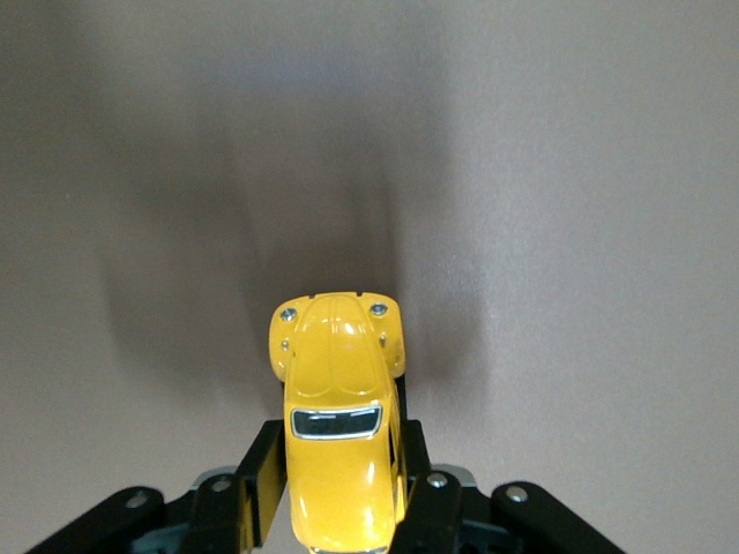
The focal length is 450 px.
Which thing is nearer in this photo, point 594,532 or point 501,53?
point 594,532

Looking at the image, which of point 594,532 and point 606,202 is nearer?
point 594,532

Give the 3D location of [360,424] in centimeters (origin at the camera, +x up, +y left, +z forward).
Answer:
(-4.3, 0.3, 13.3)

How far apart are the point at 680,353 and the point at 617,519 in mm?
69

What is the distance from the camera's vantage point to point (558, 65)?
143 millimetres

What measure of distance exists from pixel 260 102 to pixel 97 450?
0.478 ft

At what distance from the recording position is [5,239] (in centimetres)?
16.1

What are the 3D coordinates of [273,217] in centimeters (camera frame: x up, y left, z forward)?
(2.1, 3.5, 15.6)

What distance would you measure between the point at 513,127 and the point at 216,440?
0.512 feet

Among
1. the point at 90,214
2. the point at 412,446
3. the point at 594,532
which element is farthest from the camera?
the point at 90,214

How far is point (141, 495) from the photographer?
0.107 meters

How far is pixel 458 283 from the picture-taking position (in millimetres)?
156

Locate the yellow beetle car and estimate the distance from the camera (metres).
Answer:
(337, 428), 0.132 metres

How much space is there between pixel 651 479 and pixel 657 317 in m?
0.063

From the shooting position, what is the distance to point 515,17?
0.464ft

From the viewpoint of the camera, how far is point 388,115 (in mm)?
148

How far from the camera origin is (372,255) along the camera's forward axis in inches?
6.22

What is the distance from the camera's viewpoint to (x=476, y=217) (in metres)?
0.153
